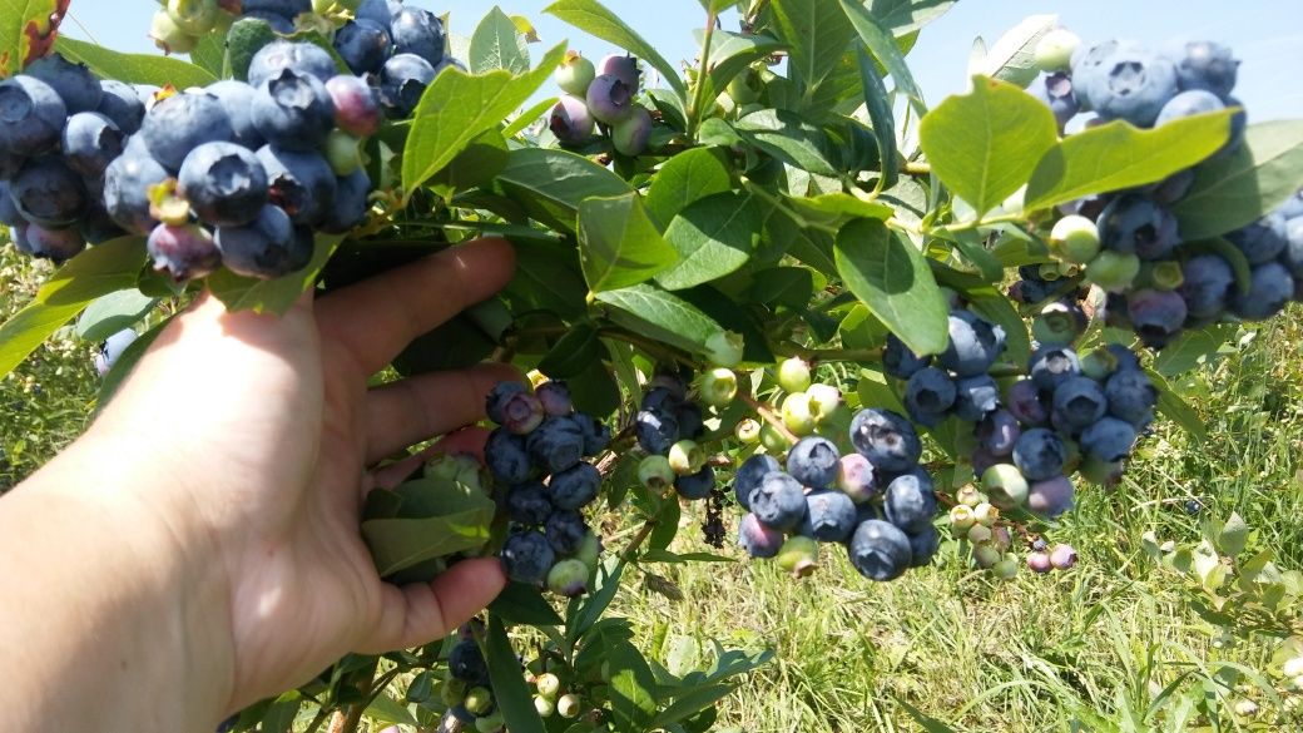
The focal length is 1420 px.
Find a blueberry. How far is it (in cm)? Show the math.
Pixel: (266, 246)
Opposite edges: (218, 248), (315, 243)
Size in the image = √((315 − 218)² + (248 − 243)²) = 97 px
Actual size ≈ 1.7 cm
Depth = focal length × actual size ÷ size in the image = 1420 × 1.7 ÷ 97 = 24.9 cm
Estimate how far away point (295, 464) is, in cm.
32.2
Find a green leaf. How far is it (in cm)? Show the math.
Pixel: (1123, 158)
Opposite edges: (1027, 184), (1228, 129)
Size in the image = √((1228 − 1027)² + (184 − 129)²) = 208 px
Actual size ≈ 3.5 cm
Depth = focal length × actual size ÷ size in the image = 1420 × 3.5 ÷ 208 = 23.9 cm
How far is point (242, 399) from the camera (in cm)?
30.8
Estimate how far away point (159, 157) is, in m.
0.255
